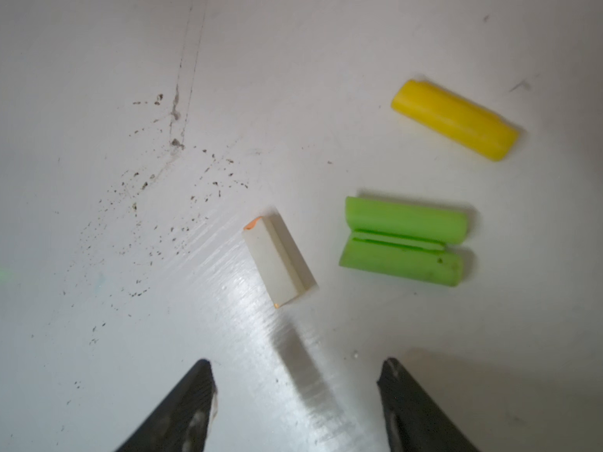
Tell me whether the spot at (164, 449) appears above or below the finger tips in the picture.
below
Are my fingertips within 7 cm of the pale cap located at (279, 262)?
yes
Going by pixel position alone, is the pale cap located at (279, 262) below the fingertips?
no
